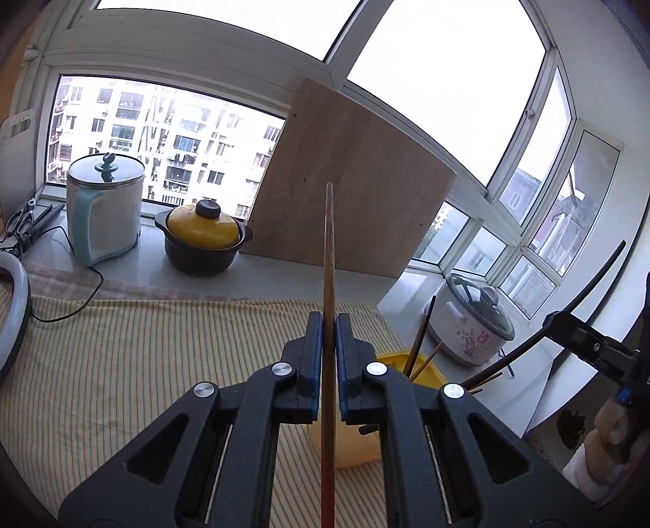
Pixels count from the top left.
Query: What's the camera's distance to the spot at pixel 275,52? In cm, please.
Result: 36.4 centimetres
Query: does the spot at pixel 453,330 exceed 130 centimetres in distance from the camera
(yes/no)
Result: No
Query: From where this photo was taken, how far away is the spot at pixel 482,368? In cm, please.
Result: 59.0 centimetres
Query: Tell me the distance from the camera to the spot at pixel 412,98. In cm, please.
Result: 59.4 centimetres
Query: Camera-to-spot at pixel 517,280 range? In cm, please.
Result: 140.9 centimetres
